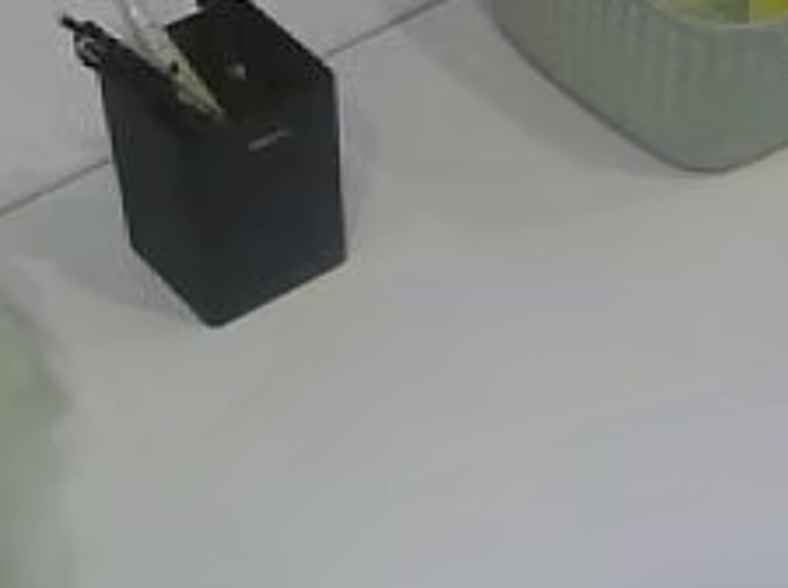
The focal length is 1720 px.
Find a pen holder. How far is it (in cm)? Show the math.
Pixel: (229, 197)
Opposite edges: (203, 11), (259, 303)
Apparent size = √((259 - 203)² + (303 - 11)²) = 297 px
Real size ≈ 12.5 cm
Depth = focal length · real size / apparent size = 1720 · 12.5 / 297 = 72.4 cm
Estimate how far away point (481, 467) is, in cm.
69.0
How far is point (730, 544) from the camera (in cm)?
66.0
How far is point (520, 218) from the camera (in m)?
0.79
